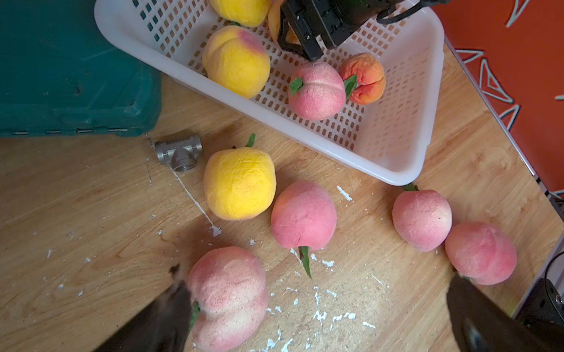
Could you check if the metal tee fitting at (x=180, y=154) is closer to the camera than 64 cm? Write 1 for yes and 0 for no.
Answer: 1
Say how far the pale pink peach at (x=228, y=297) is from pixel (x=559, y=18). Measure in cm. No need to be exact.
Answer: My estimate is 65 cm.
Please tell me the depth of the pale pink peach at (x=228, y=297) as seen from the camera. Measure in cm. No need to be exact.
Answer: I'd say 24 cm.
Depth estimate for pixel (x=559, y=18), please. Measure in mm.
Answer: Depth: 354 mm.
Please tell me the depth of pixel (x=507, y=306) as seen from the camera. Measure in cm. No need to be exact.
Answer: It's about 39 cm away.
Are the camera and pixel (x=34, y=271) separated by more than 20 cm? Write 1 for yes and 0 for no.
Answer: 1
